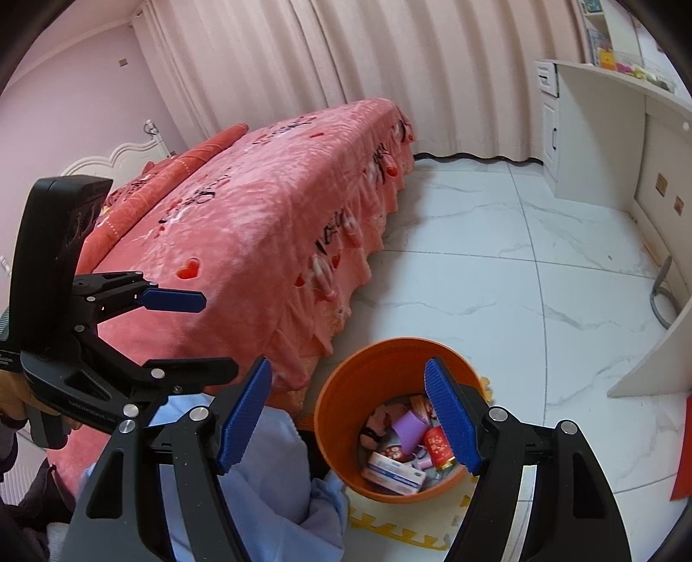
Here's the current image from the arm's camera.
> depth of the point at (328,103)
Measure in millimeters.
Depth: 1357 millimeters.
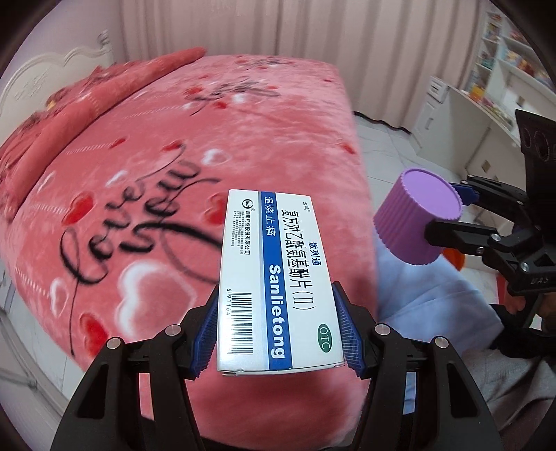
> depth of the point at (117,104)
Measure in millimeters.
Depth: 612 millimeters.
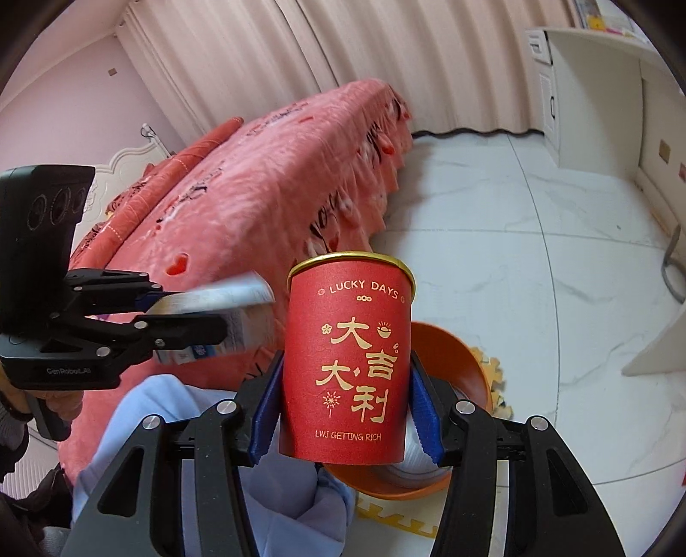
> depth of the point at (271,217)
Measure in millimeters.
Depth: 466 millimeters.
